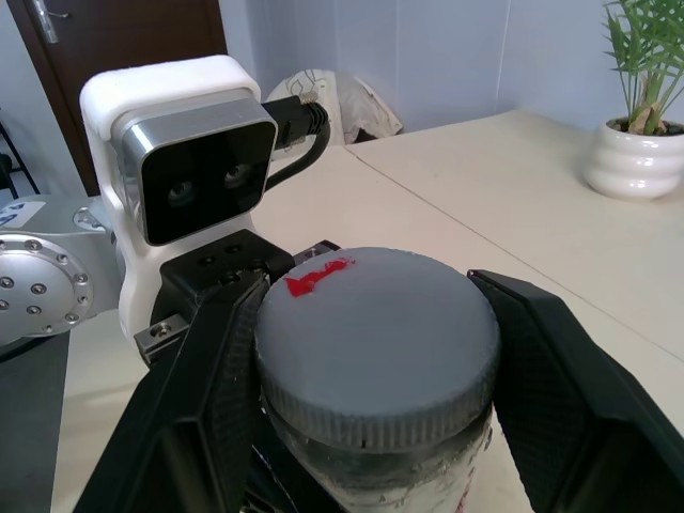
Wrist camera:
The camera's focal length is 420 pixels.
- Kindly provide the distance between the spot at pixel (371,360) and the lid located at (376,342).
- 4 mm
- Between the spot at pixel (612,326) and the spot at pixel (269,354), which is further from where the shot was taken?
- the spot at pixel (612,326)
- How far does the spot at pixel (64,308) sit from the spot at pixel (440,316)?
- 178 mm
- The spot at pixel (70,301) nearer to the lens than the lid located at (376,342)?
- no
- At what distance from the camera does the spot at pixel (371,360) appear?
- 74 mm
